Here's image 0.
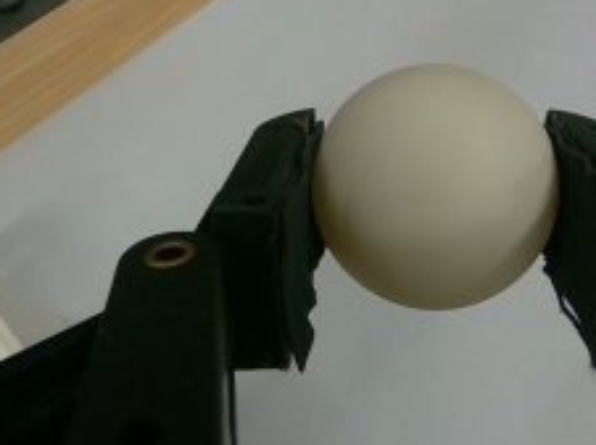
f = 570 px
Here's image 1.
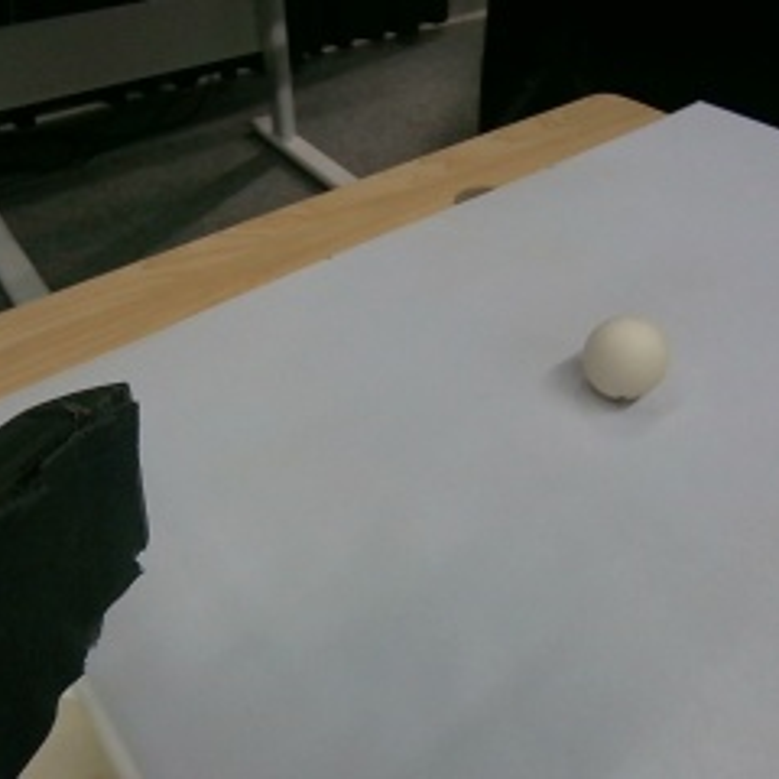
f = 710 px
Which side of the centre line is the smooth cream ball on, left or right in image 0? right
